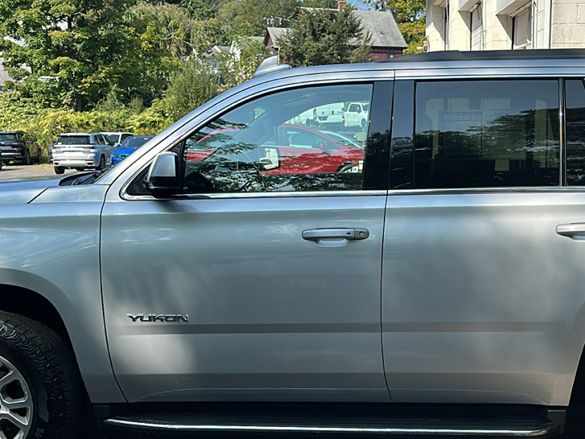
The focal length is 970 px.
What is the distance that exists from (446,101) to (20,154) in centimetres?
4130

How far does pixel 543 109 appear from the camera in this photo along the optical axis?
13.9 feet

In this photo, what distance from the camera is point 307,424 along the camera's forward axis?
13.9ft

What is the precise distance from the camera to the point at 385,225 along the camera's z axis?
4.20 metres

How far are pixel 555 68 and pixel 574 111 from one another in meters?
0.21

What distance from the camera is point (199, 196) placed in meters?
4.41

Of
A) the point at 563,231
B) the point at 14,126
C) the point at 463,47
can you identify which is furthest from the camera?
the point at 14,126

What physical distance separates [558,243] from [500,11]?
38.7 feet

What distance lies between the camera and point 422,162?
14.1 feet

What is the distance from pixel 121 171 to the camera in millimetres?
4526

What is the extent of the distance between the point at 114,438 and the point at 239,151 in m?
1.96

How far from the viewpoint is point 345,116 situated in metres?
4.43

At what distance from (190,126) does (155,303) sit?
2.70ft

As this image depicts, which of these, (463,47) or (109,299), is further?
(463,47)

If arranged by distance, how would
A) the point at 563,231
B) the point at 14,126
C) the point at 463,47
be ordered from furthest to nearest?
1. the point at 14,126
2. the point at 463,47
3. the point at 563,231

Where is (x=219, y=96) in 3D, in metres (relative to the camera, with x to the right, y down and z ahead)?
(-0.35, -0.59, 4.75)

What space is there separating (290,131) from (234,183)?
0.35 m

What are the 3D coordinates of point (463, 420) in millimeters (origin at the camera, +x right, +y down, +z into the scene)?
(749, 880, 4181)

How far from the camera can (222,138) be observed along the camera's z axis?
4526 millimetres

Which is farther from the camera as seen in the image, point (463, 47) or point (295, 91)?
point (463, 47)

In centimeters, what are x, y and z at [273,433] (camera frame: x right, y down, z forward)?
(-8, 94, 423)

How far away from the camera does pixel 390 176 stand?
4.29 meters

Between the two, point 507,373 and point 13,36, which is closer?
point 507,373
